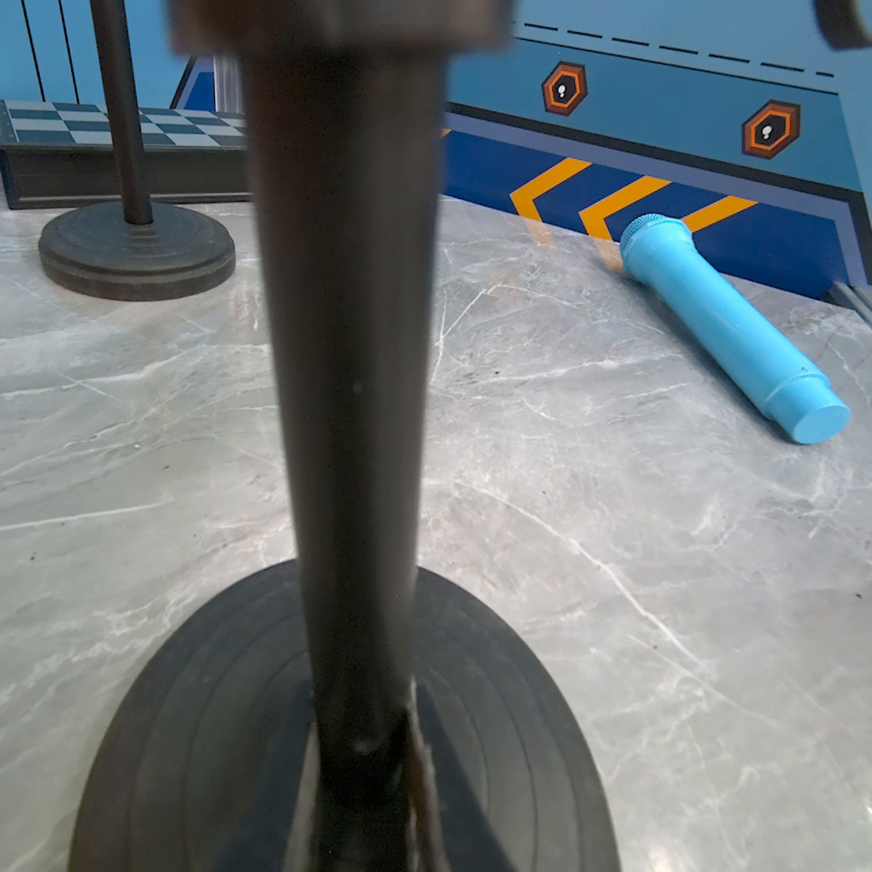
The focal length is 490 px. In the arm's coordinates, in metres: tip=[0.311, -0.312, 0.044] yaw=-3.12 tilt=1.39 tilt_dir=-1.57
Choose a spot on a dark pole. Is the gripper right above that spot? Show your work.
Dark pole: at (125, 116)
Spot straight below the gripper: (343, 781)
Gap right in the picture: about -0.138 m
Gap up in the picture: about 0.265 m
Picture right, in the arm's axes = (cos(yaw), sin(yaw)) = (cos(-3.12), sin(-3.12)) = (-1.000, -0.022)
Picture up, in the arm's axes = (-sin(yaw), cos(yaw)) = (0.022, -1.000)
Move = gap right * picture right + gap up * picture up = -0.138 * (-1.000, -0.022) + 0.265 * (0.022, -1.000) = (0.144, -0.262) m
Goal = tip + move = (0.311, -0.312) + (0.144, -0.262) = (0.455, -0.574) m
Length of the move = sqrt(0.144^2 + (-0.262)^2) = 0.299 m
Lined up (within 0.02 m)? 0.299 >= 0.02, so no
